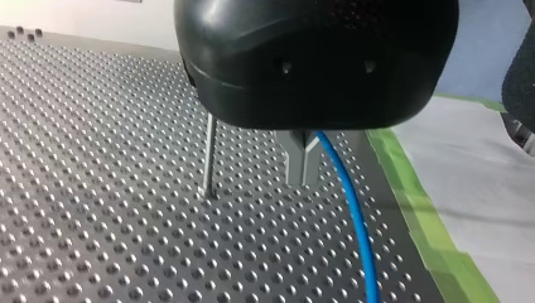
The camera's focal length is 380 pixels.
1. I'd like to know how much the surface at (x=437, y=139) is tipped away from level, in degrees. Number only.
3
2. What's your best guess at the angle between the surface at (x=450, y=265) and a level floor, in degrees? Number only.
1
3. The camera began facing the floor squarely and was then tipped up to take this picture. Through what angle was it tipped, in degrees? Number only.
59
